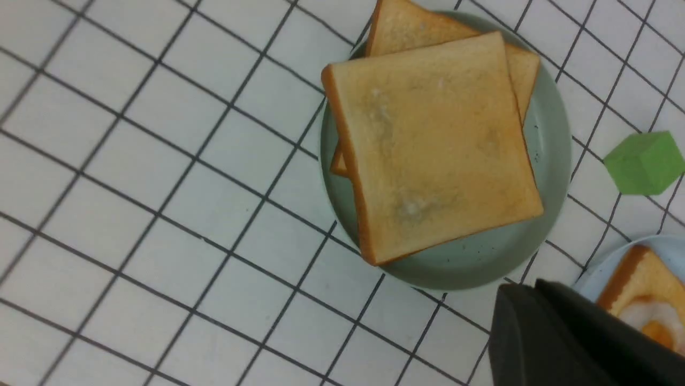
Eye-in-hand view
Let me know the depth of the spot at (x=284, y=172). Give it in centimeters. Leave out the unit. 30.6
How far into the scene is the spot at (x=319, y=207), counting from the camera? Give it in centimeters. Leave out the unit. 31.3
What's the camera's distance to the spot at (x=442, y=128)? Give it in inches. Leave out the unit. 11.3
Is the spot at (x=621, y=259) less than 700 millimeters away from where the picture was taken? Yes
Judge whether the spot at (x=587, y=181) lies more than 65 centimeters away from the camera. No
